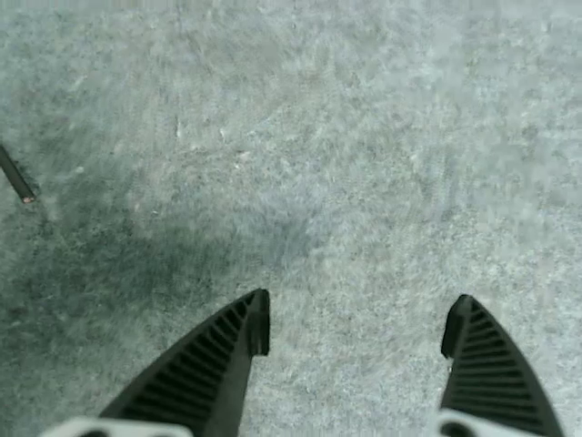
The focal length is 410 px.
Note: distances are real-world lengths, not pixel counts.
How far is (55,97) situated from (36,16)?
4.9 cm

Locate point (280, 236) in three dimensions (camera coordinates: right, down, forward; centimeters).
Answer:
(-1.0, 0.8, 19.4)

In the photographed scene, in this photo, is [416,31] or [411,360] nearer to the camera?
[411,360]

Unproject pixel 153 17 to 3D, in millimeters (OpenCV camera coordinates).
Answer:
(-77, -105, 214)

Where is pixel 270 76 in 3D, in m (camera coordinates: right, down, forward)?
(-0.016, -0.073, 0.209)

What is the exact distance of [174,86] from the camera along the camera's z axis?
0.680ft

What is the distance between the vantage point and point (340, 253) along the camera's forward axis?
7.60 inches

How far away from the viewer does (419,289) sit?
191 mm

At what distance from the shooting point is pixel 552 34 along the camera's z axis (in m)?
0.213

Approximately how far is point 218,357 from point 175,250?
104mm

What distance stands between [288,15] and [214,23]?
3.9 cm

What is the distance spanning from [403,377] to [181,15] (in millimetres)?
210

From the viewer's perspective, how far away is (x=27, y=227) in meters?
0.194

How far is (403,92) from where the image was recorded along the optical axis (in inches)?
8.17

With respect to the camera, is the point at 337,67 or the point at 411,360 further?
the point at 337,67

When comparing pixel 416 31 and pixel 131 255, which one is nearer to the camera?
pixel 131 255

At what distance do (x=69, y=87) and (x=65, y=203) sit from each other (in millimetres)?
60

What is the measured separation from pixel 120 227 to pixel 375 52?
153 mm

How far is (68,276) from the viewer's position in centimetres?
19.1

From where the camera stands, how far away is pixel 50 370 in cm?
18.4

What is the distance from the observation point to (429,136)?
20.4 centimetres
